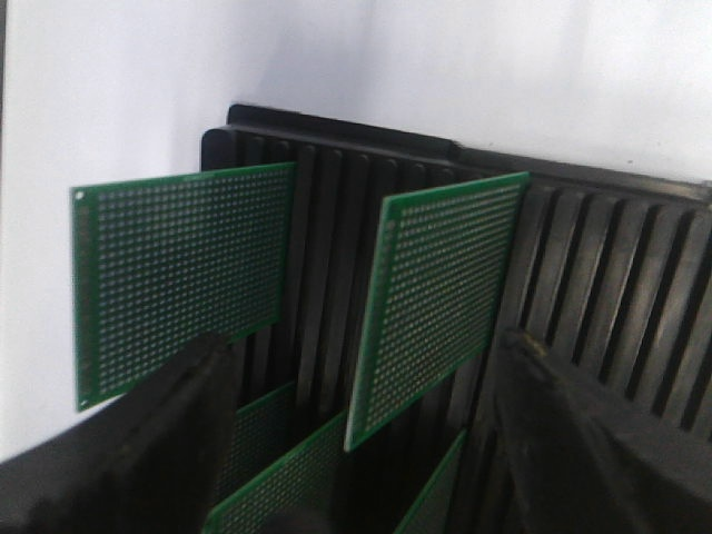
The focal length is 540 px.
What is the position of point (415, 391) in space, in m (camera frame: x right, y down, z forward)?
(0.016, 0.040, 0.147)

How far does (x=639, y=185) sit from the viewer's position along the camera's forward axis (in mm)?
179

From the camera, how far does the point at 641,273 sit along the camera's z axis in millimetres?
166

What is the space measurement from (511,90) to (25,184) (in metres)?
0.217

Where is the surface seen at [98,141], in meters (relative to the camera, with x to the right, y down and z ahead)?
(-0.113, -0.044, 0.241)

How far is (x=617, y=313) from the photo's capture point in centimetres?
17.1

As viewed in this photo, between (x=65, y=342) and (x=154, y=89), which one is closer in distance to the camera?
(x=154, y=89)

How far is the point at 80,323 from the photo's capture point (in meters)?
0.135

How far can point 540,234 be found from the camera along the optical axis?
17.2 cm

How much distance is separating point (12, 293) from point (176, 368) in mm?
214

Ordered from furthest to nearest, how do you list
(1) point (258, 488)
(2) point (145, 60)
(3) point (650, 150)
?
1. (2) point (145, 60)
2. (3) point (650, 150)
3. (1) point (258, 488)

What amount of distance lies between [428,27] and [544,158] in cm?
6.4

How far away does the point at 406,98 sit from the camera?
0.684 ft

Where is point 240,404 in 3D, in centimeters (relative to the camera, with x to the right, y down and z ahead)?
(-4.5, 6.2, 21.1)

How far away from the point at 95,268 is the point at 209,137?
72 millimetres

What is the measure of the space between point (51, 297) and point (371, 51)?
18.6 centimetres

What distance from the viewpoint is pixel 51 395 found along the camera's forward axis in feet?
0.877

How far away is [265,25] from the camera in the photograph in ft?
0.711

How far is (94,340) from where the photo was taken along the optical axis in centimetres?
13.9

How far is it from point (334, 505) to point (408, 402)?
7.9cm

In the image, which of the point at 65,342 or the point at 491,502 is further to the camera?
the point at 65,342

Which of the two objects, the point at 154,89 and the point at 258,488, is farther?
the point at 154,89

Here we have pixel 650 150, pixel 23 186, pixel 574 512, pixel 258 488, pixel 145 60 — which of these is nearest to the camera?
pixel 574 512
